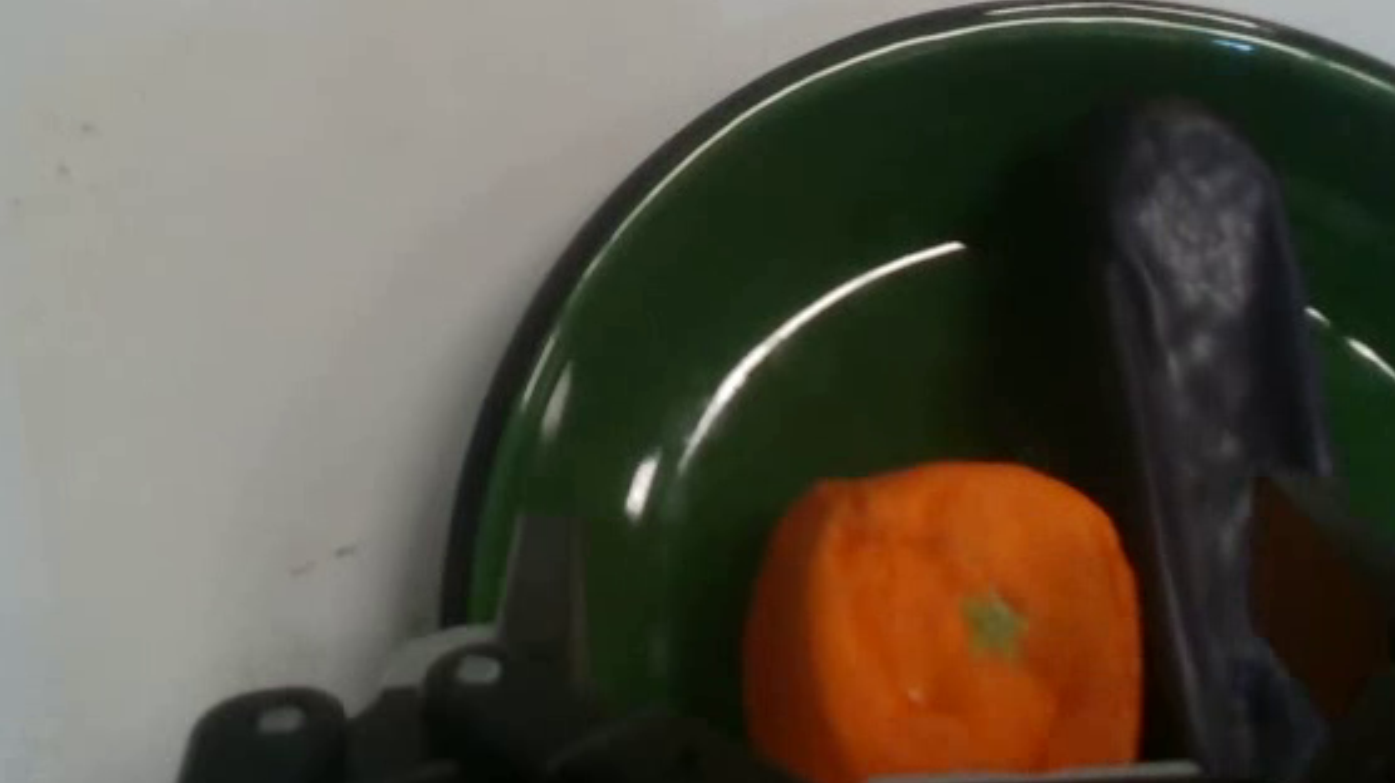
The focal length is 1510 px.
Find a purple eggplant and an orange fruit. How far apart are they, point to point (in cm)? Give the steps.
Purple eggplant: at (1200, 355), depth ≈ 22.4 cm
Orange fruit: at (947, 623), depth ≈ 19.8 cm
Difference in the image plane ≈ 5.4 cm
Depth difference = 22.4 − 19.8 = 2.6 cm
Straight-line distance = √(difference in the image plane² + depth difference²) = √(5.4² + 2.6²) = 6.0 cm
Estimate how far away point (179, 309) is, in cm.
24.8
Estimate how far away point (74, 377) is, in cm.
24.2
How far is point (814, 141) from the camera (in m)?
0.242
